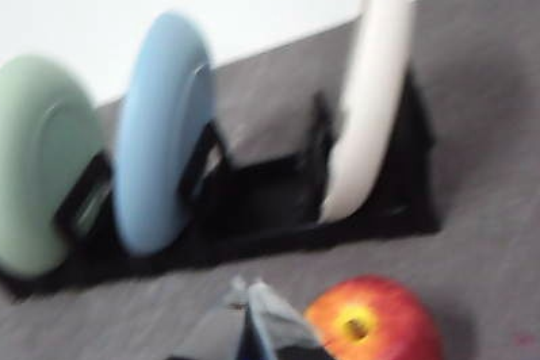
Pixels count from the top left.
> Which of left or right would make the claim 'the apple isn't on the gripper's ___' the truth, judging by the camera view?
[A] right [B] left
B
> If you push the apple toward the centre of the photo, on which side of it are you, left or right?
[A] right [B] left
A
